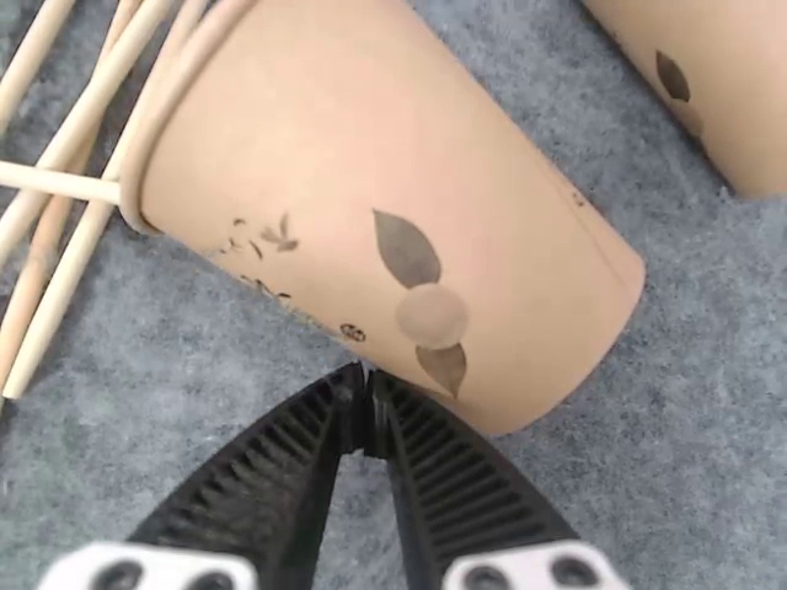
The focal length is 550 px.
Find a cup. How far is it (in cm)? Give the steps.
Position in the image: (370, 209)
Endpoints: (203, 68), (621, 328)
Span in the image = √((621 - 203)² + (328 - 68)²) = 492 px
Actual span ≈ 9.4 cm
Depth = focal length · actual span / span in the image = 550 · 9.4 / 492 = 10.5 cm
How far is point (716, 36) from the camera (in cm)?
13.2
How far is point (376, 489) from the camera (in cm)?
14.2
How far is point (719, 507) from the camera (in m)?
0.15
